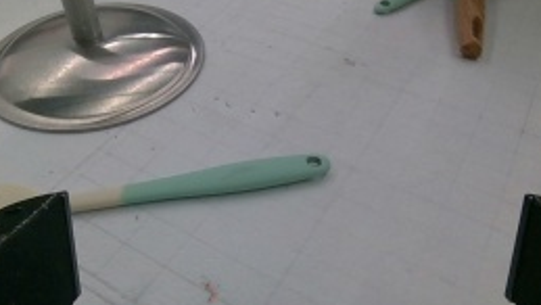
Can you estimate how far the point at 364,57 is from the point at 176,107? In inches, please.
5.2
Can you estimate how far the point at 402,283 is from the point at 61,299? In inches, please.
5.9
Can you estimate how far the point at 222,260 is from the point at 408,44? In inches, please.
8.5
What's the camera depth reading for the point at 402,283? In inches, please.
7.7
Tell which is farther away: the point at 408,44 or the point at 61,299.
point at 408,44
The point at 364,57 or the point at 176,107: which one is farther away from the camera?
point at 364,57
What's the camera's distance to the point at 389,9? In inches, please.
14.1
